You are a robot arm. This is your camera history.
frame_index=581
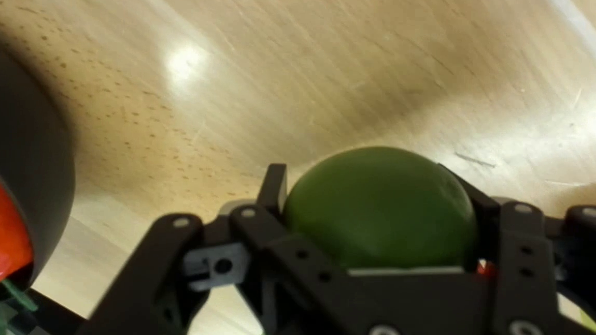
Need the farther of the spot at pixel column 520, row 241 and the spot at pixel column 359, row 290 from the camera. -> The spot at pixel column 520, row 241
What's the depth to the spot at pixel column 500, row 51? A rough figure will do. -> 13 cm
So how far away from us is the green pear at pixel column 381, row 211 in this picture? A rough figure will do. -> 11 cm
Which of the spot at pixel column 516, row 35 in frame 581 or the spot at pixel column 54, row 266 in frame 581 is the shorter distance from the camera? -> The spot at pixel column 516, row 35 in frame 581
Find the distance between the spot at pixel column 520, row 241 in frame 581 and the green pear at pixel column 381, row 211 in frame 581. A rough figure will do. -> 4 cm
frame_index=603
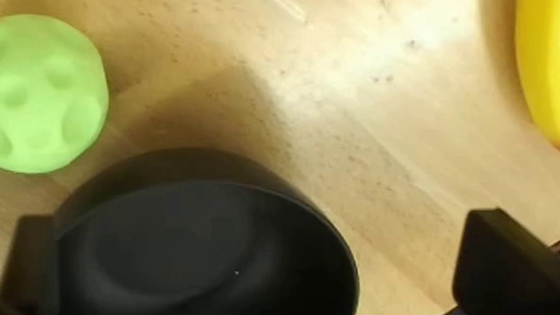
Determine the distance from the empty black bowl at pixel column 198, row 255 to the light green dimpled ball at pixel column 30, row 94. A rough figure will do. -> 16 cm
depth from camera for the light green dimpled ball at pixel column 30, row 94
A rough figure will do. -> 27 cm
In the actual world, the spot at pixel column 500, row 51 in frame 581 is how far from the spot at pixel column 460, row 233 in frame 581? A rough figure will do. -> 7 cm
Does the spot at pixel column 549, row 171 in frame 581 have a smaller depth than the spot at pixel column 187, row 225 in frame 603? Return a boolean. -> True
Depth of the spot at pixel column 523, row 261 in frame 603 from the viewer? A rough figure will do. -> 14 cm
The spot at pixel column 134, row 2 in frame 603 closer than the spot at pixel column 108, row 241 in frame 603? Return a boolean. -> True
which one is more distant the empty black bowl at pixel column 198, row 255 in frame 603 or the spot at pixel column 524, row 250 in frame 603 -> The empty black bowl at pixel column 198, row 255 in frame 603
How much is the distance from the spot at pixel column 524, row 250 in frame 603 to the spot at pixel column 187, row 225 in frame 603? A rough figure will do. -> 26 cm
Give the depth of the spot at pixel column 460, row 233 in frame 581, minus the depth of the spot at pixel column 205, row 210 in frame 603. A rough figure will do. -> -27 cm
